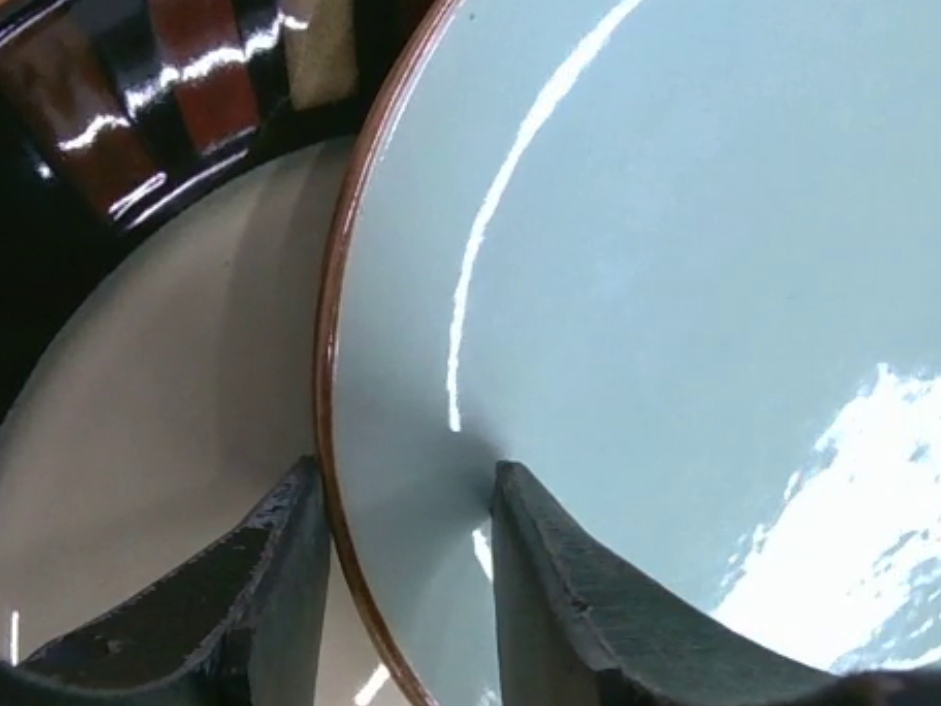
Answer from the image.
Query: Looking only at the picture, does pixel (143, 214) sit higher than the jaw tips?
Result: yes
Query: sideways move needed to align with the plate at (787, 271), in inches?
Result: right: 2.4 in
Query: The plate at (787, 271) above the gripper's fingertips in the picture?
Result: yes
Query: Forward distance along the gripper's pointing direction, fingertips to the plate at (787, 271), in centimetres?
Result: 2.6 cm
